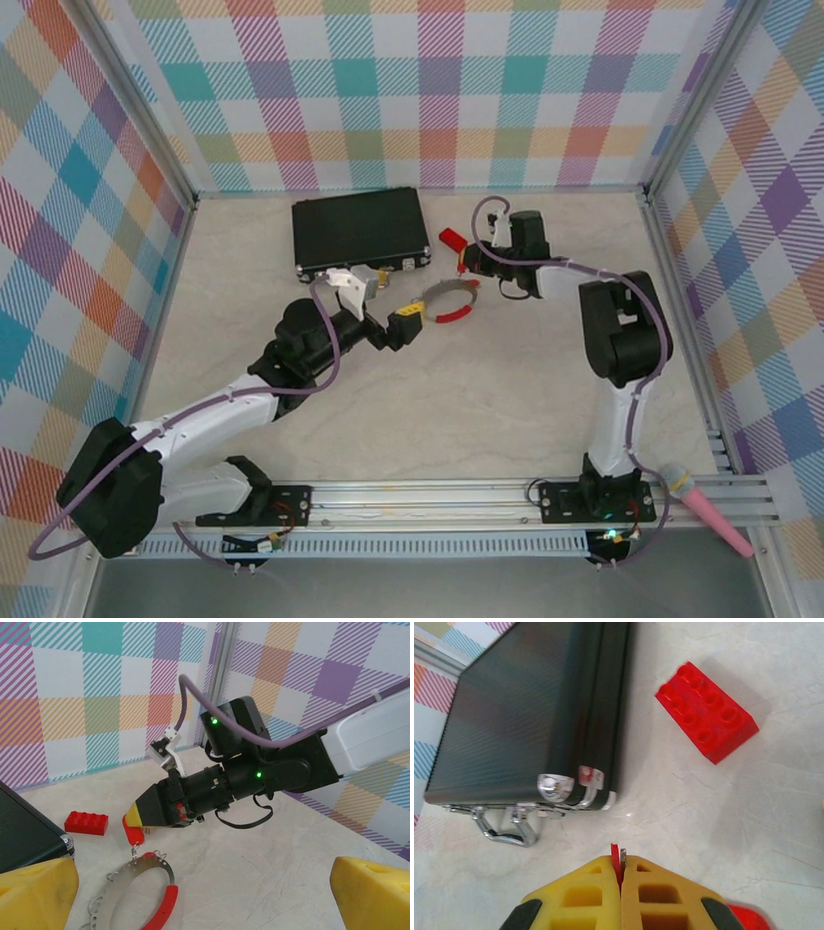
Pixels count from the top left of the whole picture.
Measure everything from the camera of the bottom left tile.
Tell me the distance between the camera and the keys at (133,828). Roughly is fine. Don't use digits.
fourteen inches

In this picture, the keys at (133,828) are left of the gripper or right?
left

